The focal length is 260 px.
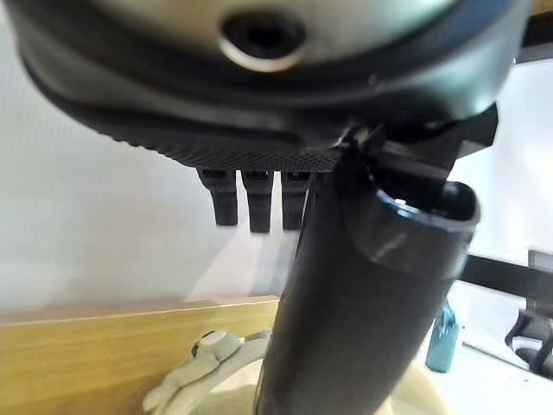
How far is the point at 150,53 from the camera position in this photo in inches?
1.88

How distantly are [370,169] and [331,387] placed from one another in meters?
0.064

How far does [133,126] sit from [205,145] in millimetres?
16

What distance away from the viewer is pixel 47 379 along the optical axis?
0.135 m

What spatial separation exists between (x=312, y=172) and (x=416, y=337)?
58 millimetres

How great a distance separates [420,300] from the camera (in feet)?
0.203

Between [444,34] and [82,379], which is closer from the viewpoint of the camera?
[444,34]

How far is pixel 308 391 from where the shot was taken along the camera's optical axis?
0.079 metres

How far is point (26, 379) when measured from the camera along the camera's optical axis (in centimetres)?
12.9

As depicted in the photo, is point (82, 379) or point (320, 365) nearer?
point (320, 365)

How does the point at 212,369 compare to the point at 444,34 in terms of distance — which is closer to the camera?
the point at 444,34

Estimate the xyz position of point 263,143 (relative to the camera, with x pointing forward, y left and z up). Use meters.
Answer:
(0.064, 0.006, 0.018)

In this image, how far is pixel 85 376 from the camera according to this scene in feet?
0.482

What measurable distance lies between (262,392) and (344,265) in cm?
6.8

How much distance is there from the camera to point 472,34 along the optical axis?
0.139 feet

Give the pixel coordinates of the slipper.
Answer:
[217,376]

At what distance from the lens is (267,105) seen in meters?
0.054

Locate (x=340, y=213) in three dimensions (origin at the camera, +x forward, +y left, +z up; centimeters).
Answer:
(6.0, -1.2, 0.1)
